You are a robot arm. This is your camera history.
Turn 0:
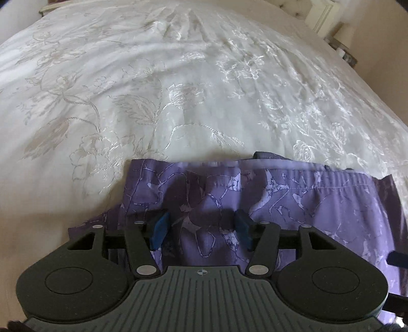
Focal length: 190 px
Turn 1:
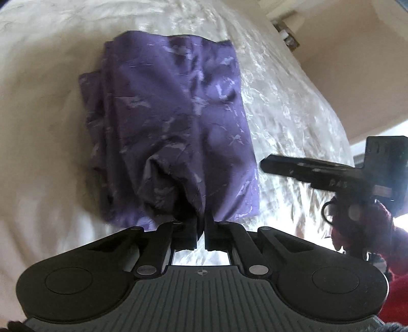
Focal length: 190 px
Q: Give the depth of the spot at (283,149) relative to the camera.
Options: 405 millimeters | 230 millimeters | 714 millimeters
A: 405 millimeters
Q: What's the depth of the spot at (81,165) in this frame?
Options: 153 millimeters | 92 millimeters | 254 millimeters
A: 153 millimeters
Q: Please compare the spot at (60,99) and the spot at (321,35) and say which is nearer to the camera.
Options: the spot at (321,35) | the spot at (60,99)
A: the spot at (60,99)
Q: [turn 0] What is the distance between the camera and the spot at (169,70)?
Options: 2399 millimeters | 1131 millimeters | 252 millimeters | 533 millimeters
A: 252 millimeters
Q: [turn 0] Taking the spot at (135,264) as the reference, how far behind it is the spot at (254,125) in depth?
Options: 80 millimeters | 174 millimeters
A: 174 millimeters
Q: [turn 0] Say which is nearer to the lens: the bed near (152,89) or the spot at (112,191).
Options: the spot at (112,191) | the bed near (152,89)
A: the spot at (112,191)
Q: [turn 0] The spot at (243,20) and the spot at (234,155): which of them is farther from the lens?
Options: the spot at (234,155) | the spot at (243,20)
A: the spot at (243,20)
